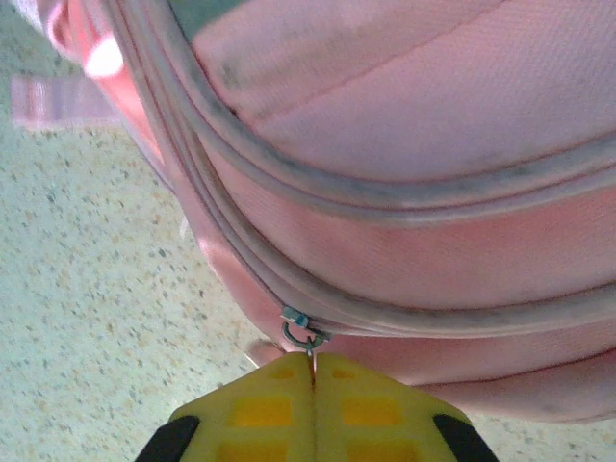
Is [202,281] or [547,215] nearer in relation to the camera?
[547,215]

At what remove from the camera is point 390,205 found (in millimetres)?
79

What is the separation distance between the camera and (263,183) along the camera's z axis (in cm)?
8.4

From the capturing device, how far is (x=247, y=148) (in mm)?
83

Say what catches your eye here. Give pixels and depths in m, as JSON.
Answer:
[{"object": "student bag", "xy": [414, 241], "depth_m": 0.081}, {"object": "thin pink strap", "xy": [48, 101], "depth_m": 0.202}]

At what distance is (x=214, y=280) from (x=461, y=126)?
14.7 cm

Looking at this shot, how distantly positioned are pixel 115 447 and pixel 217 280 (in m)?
0.112

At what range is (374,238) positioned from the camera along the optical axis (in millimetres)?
83

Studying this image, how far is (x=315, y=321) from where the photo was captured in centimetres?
9.4

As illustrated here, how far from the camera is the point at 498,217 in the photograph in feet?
0.248

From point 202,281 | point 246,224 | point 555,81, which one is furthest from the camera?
point 202,281

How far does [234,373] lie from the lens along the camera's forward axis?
0.625 ft

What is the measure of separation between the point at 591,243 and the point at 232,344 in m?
0.159

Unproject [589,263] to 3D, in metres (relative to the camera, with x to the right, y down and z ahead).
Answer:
(0.058, 0.006, 0.077)

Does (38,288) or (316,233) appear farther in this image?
(38,288)

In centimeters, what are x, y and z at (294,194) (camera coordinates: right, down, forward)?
(-0.3, -0.9, 8.3)

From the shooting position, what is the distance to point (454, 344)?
0.094 m

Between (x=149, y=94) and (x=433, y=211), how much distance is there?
7.2 centimetres
